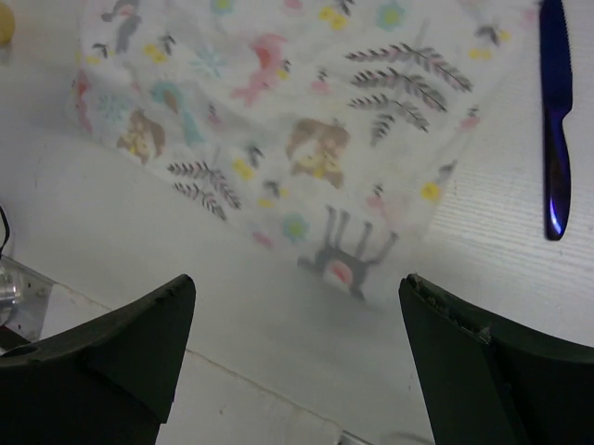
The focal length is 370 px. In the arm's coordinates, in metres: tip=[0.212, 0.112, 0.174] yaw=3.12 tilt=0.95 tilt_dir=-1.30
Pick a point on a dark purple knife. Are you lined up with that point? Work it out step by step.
Dark purple knife: at (555, 76)
Going straight down, the gripper lands at: (379, 260)
Error right in the image ≈ 0.139 m
Error up in the image ≈ 0.142 m
Image right, in the arm's axes = (cos(yaw), sin(yaw)) = (cos(3.12), sin(3.12)) = (-1.000, 0.022)
Image up, in the arm's axes = (-sin(yaw), cos(yaw)) = (-0.022, -1.000)
Move = error right × image right + error up × image up = 0.139 × (-1.000, 0.022) + 0.142 × (-0.022, -1.000) = (-0.142, -0.139) m
New position = tip + move = (0.212, 0.112) + (-0.142, -0.139) = (0.070, -0.027) m
Length of the move = √((-0.142)² + (-0.139)²) = 0.199 m
Lined up (within 0.02 m)? 0.199 ≥ 0.02, so no
